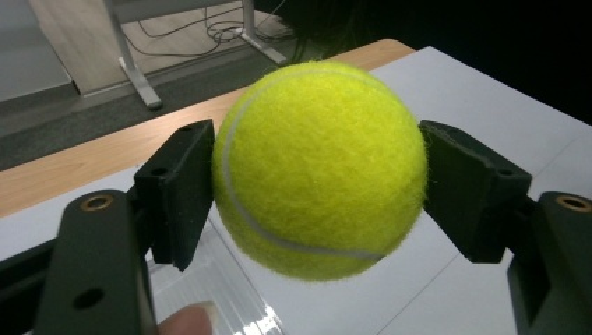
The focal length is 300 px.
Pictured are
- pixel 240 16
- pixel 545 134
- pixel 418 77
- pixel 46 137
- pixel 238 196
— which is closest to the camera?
pixel 238 196

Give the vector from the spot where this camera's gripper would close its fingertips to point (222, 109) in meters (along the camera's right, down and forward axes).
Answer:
(-0.119, -0.086, 0.366)

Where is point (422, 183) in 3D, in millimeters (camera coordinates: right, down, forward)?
(39, 5, 94)

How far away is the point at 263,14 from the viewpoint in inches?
93.91

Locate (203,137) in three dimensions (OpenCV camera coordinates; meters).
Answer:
(-0.030, -0.010, 0.098)

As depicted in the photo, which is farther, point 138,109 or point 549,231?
point 138,109

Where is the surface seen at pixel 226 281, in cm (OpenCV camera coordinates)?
(-6.2, 10.1, 27.0)

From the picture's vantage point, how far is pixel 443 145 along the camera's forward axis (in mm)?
94

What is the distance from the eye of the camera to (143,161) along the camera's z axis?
397 millimetres

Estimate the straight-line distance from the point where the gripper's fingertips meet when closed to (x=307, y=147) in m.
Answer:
0.025

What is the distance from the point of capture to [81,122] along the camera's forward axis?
4.646ft

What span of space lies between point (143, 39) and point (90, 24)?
1.451ft

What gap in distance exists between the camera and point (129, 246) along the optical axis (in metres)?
0.061

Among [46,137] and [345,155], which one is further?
[46,137]

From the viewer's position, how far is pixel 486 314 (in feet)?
0.889

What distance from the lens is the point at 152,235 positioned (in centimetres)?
8.0

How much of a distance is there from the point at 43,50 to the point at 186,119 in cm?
142.6

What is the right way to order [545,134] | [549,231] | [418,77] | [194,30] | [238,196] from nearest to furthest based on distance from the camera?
[549,231]
[238,196]
[545,134]
[418,77]
[194,30]

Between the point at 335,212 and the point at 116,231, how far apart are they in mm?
52

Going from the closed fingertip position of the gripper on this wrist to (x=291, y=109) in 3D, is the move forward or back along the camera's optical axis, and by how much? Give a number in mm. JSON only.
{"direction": "back", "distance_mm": 22}

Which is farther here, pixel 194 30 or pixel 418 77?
pixel 194 30

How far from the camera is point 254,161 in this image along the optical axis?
86 millimetres

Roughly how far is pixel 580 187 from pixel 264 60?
1780mm

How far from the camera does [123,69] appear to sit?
1.691 meters

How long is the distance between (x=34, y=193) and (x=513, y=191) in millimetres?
460

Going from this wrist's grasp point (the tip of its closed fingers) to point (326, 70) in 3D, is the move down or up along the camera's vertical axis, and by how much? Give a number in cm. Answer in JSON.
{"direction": "up", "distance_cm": 2.5}

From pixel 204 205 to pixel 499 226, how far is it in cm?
8.5
